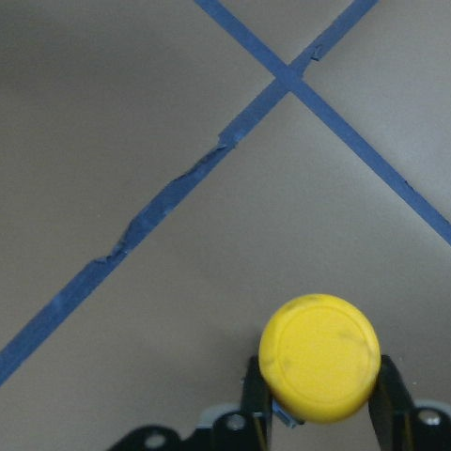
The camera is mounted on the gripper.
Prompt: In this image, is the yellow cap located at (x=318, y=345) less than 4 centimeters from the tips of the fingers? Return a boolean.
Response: True

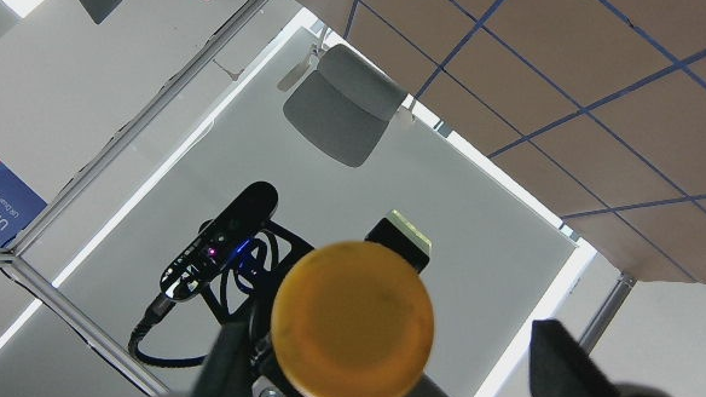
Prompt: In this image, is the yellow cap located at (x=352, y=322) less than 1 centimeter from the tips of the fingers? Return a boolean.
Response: False

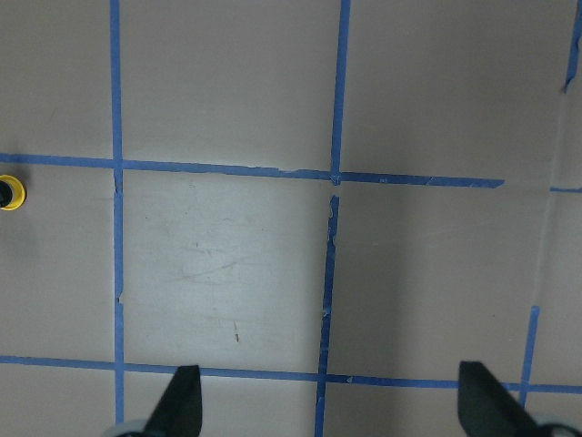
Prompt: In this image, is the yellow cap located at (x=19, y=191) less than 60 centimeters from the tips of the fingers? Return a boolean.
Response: True

